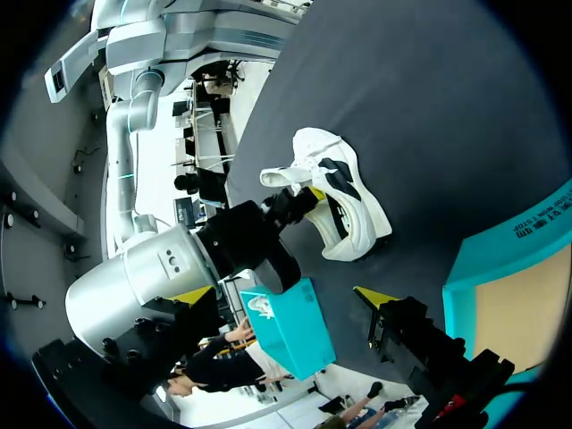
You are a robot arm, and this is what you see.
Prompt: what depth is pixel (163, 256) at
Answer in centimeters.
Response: 14.4

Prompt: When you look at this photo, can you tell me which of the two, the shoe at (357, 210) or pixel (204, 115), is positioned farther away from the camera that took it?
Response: pixel (204, 115)

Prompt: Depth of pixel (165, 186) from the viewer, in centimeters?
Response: 308.4

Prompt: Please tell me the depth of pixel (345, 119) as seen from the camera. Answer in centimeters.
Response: 32.2

